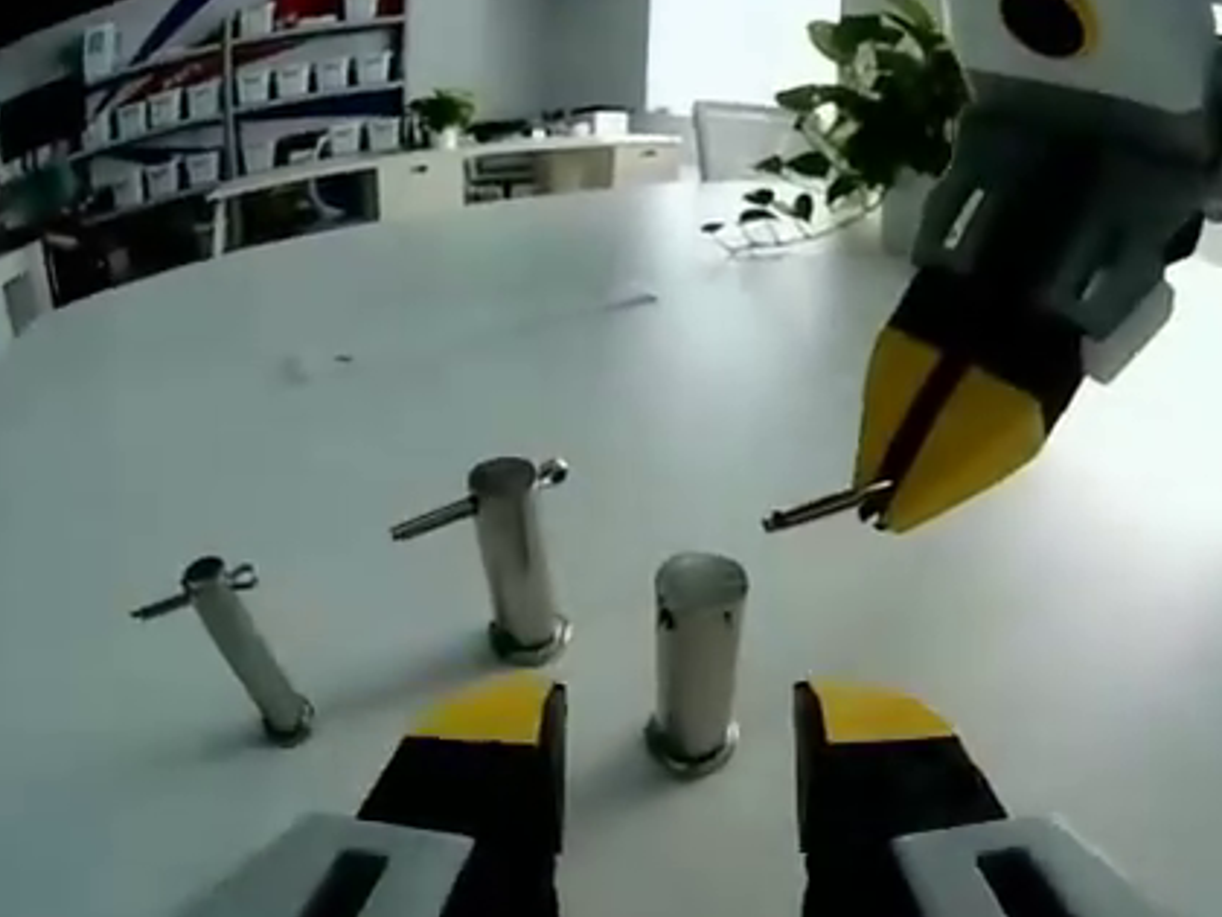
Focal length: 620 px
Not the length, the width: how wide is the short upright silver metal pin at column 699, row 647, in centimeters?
1.9 cm.
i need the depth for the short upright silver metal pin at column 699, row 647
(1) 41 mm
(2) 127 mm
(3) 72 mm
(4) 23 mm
(2)
